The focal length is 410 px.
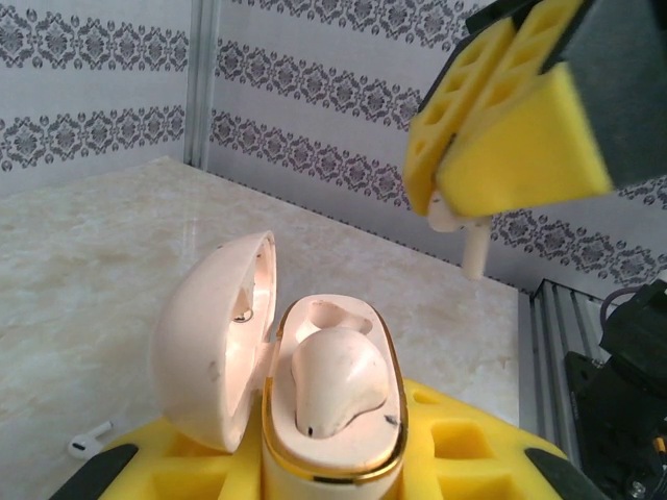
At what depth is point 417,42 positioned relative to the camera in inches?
25.45

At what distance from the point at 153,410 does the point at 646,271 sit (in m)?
0.715

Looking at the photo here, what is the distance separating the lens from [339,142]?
758 millimetres

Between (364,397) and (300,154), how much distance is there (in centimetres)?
77.1

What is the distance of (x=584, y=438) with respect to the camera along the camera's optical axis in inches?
15.01

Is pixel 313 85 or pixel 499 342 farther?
pixel 313 85

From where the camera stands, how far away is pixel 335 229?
699mm

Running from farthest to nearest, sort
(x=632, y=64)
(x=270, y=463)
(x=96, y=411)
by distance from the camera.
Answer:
(x=96, y=411) > (x=632, y=64) > (x=270, y=463)

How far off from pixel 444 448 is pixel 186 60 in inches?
34.08

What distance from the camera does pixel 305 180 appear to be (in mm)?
812

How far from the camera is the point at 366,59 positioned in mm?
687

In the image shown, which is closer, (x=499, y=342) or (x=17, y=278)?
(x=17, y=278)

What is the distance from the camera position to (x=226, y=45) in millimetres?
777

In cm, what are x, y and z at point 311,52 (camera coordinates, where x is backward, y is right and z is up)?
(-71.9, -2.7, 35.4)

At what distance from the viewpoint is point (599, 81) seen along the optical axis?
9.3 cm

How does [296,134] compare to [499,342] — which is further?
[296,134]

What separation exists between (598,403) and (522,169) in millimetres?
416

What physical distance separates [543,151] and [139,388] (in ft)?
1.142

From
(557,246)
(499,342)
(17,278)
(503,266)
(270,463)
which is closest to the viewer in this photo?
(270,463)

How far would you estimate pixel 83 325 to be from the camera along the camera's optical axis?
387mm

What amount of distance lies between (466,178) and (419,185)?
0.018 m

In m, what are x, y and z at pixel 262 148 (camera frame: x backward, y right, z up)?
(-0.826, -0.130, 0.212)

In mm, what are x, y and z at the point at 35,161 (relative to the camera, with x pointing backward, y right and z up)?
(-588, -421, 133)
